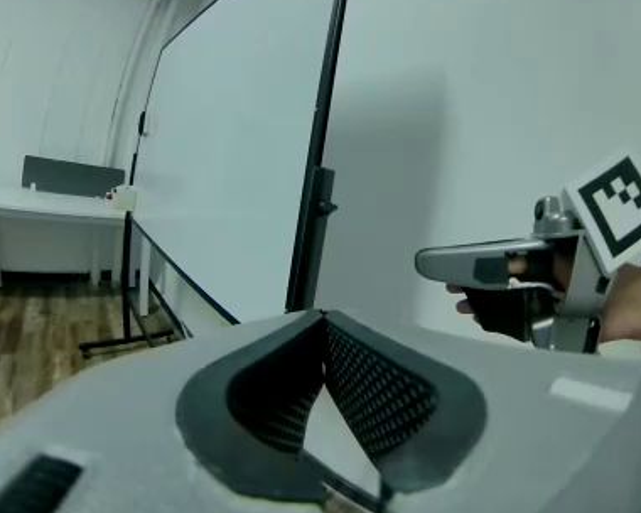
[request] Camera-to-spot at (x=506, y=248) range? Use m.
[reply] 0.17 metres
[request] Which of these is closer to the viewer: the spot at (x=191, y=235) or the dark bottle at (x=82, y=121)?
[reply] Not in view
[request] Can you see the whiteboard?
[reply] Yes
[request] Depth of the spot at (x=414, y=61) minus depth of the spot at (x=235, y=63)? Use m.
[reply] 0.08 metres
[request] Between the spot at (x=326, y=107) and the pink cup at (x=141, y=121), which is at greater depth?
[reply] Not found
